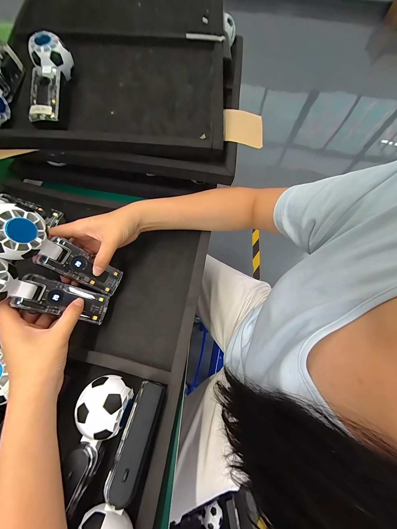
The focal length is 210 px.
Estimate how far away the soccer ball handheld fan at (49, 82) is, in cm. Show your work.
Edge pixels: (50, 31), (51, 121)
Physical size ≈ 15.2 cm
Size in pixels = √((51 − 50)² + (121 − 31)²) = 90 px
Distance = focal length × physical size ÷ size in pixels = 210 × 15.2 ÷ 90 = 35.5 cm
